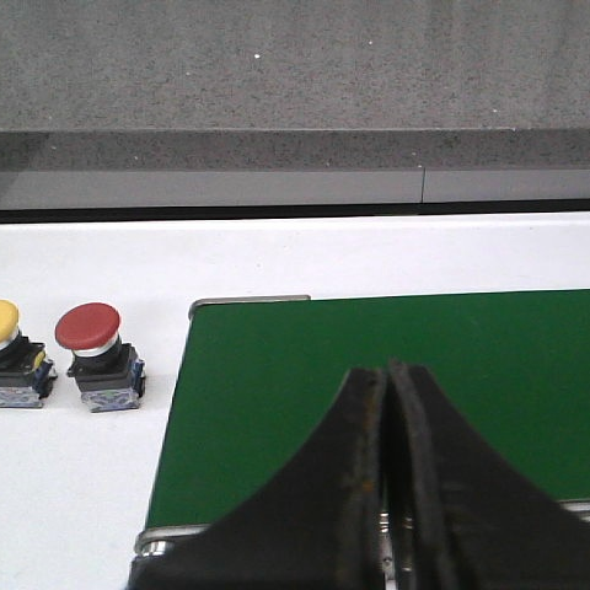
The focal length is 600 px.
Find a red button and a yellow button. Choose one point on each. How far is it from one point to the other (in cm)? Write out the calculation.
Red button: at (89, 326), depth ≈ 38.1 cm
Yellow button: at (4, 314), depth ≈ 38.7 cm
Gap across the image ≈ 5.7 cm
Depth gap = 38.7 - 38.1 = 0.6 cm
Distance = √(gap across the image² + depth gap²) = √(5.7² + 0.6²) = 5.7 cm
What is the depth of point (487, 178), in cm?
57.9
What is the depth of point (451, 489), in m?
0.070
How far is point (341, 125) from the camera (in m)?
0.529
